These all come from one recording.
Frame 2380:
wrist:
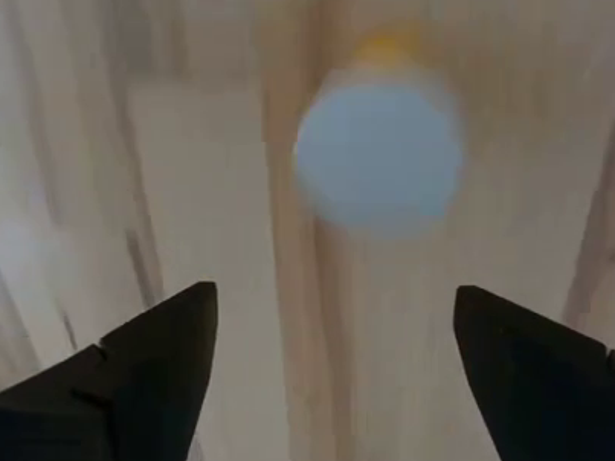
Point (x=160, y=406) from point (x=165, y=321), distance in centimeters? Looks like 1.5 cm.
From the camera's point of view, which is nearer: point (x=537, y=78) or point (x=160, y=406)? That would be point (x=160, y=406).
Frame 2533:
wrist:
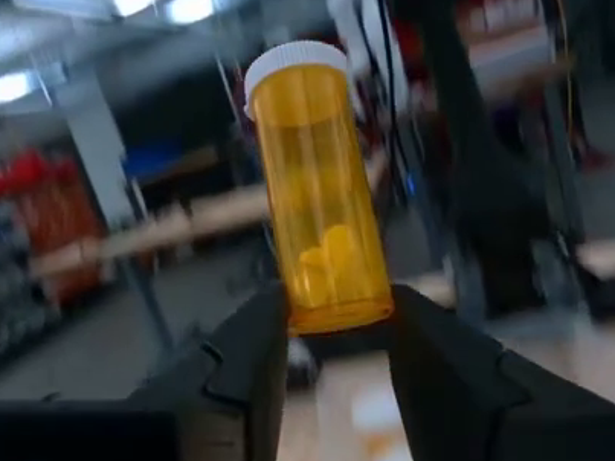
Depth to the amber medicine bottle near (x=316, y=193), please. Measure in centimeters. Roughly 10.4 cm from the viewpoint.
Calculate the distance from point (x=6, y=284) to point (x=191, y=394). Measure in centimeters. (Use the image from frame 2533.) Approximately 419.5 cm.
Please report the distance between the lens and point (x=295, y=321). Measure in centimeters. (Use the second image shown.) Estimated at 9.8 cm.
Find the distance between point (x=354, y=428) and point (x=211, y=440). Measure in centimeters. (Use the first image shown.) Roughly 7.0 cm in a straight line.
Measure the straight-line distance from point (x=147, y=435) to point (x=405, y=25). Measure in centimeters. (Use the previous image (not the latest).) About 11.4 cm apart.
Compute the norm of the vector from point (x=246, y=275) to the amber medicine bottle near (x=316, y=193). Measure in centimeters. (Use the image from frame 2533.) Approximately 353.3 cm.
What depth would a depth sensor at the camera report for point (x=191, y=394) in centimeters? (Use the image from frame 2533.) It's 6.0 cm away.
